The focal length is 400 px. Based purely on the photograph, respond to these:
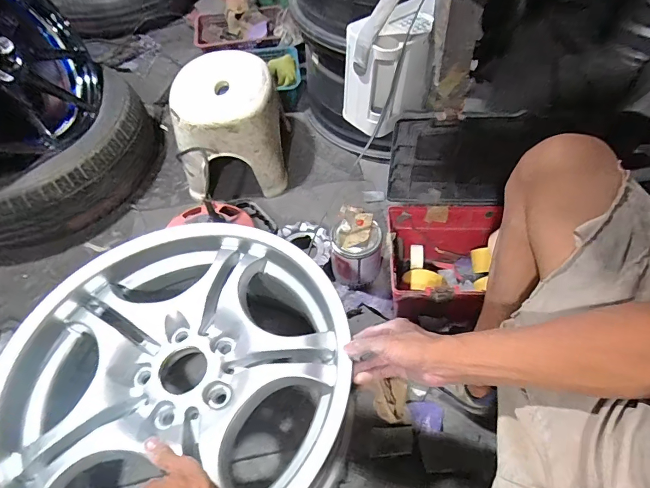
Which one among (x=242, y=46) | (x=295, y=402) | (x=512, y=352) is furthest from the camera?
(x=242, y=46)

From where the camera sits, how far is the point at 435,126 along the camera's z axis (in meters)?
0.629

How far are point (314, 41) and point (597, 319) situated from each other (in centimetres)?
79.1

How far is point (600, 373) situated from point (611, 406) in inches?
1.64

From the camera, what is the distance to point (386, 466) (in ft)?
2.131

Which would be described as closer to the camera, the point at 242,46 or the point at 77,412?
the point at 77,412

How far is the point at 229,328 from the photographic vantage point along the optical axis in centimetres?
59.6

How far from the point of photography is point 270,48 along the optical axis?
4.010 feet

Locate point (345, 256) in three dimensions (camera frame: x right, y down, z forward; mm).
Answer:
(41, 24, 754)

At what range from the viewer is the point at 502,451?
1.396 ft

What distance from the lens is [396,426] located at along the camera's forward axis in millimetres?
678

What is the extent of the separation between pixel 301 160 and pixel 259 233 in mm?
443

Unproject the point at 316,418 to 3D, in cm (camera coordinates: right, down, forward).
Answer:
(-1.0, 23.0, 52.8)

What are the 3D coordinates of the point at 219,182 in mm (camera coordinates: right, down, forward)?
(-255, -152, 1003)

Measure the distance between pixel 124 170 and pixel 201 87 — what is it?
265mm

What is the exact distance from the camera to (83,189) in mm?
909

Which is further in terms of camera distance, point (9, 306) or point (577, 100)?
point (577, 100)

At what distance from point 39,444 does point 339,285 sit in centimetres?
52.4

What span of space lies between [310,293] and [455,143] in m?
0.348

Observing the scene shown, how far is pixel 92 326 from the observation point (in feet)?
1.944

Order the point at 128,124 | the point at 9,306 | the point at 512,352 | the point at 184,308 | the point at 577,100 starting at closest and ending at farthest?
the point at 512,352, the point at 184,308, the point at 9,306, the point at 128,124, the point at 577,100

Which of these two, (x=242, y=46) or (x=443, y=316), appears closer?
(x=443, y=316)

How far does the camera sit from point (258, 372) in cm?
54.0
